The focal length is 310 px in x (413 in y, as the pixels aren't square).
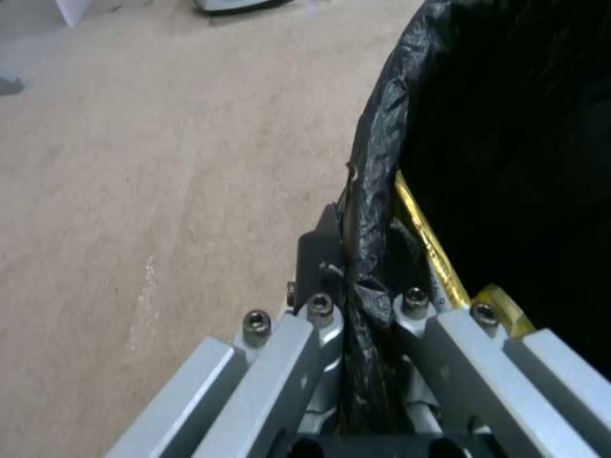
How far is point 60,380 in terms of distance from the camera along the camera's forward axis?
44.4cm

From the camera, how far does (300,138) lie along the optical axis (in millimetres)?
666

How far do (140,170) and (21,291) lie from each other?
0.269 meters

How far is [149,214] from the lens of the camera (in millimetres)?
604

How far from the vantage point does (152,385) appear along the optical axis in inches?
16.60

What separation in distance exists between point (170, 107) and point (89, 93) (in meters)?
0.317

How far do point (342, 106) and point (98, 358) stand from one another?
58.7cm

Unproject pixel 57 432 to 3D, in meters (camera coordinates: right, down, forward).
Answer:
(-0.323, 0.200, 0.405)

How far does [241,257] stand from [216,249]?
0.052 metres

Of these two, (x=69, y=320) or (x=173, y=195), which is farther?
(x=173, y=195)

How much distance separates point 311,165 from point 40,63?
1.113 meters

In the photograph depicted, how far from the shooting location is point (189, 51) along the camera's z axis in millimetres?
973

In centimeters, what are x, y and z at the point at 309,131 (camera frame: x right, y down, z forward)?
(1.3, -16.0, 67.3)

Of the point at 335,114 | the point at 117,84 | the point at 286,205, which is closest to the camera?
the point at 286,205

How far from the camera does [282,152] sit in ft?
2.125

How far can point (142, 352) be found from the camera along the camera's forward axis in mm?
449

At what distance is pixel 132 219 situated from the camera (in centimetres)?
60.5

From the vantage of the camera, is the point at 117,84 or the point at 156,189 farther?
the point at 117,84

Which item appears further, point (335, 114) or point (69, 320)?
point (335, 114)

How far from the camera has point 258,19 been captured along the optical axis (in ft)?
3.382

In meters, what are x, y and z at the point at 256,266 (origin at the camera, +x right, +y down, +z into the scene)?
(-0.076, 0.043, 0.502)

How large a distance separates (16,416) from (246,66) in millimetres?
739

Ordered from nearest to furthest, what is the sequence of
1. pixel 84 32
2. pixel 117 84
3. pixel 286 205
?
pixel 286 205 → pixel 117 84 → pixel 84 32
